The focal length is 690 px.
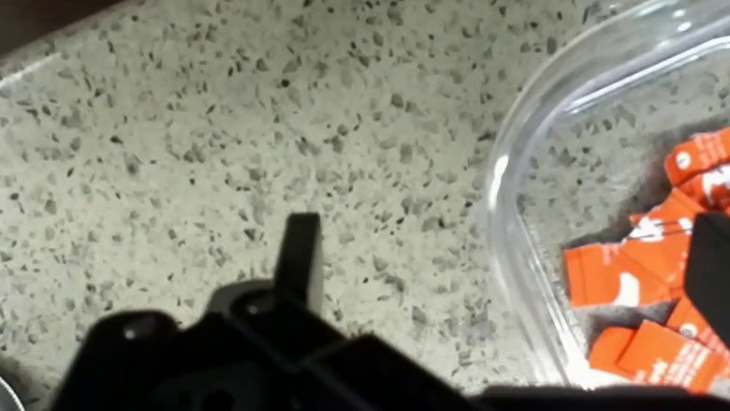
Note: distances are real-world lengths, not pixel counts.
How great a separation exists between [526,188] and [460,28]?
0.173 ft

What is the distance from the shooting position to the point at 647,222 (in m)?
0.207

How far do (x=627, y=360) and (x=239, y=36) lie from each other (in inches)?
6.13

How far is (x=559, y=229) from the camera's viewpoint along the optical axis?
8.32 inches

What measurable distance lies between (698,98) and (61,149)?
195mm

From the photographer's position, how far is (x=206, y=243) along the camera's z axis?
214 mm

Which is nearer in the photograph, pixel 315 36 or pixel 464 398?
pixel 464 398

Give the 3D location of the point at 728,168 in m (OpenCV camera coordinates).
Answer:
(0.111, -0.011, 0.206)

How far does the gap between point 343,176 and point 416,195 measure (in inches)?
0.92

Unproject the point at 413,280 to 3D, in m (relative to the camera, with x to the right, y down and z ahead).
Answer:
(0.015, 0.023, 0.213)

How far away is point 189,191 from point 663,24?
6.01 inches

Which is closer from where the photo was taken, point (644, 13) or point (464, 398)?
point (464, 398)

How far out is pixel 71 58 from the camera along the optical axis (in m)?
0.209

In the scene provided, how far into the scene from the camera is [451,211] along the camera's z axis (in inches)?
8.30

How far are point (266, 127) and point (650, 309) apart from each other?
0.132 m

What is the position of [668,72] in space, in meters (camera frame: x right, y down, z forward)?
(0.093, -0.041, 0.205)

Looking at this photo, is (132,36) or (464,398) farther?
(132,36)

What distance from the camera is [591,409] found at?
94mm

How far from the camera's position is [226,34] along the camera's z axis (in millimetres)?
206

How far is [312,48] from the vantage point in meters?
0.206

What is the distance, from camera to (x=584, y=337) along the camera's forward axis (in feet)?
0.706
